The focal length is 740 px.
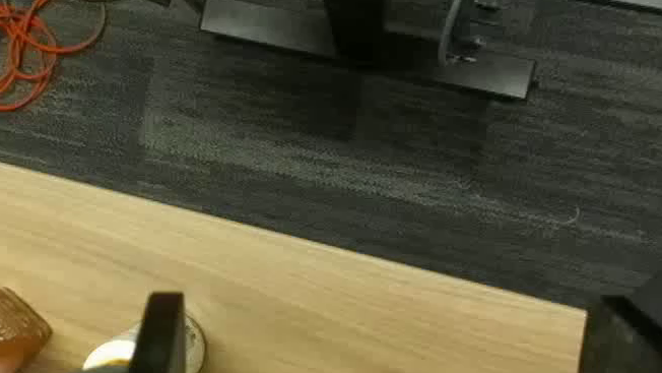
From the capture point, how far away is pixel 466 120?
1.409m

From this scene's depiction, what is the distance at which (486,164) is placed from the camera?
55.39 inches

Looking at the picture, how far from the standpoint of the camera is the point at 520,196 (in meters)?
1.404

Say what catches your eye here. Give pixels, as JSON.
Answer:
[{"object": "cream bottle", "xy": [194, 349]}]

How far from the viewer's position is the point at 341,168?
142.5 centimetres

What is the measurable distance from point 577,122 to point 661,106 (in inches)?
5.56

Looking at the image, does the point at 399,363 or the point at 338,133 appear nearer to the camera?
the point at 399,363

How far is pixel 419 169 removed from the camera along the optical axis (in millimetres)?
1415

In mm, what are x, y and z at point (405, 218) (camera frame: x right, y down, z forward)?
(137, 60, 1417)

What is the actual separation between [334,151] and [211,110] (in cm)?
25.3

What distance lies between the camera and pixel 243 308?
0.392m

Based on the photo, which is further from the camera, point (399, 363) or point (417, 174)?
point (417, 174)

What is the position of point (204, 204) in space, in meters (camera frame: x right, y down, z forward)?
(-0.249, 0.036, 1.445)

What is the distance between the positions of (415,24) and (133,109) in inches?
22.25

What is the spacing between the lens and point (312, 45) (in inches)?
53.35

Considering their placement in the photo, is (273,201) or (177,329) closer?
(177,329)

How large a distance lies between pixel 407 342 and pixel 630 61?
1155 millimetres

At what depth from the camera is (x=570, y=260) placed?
1401mm
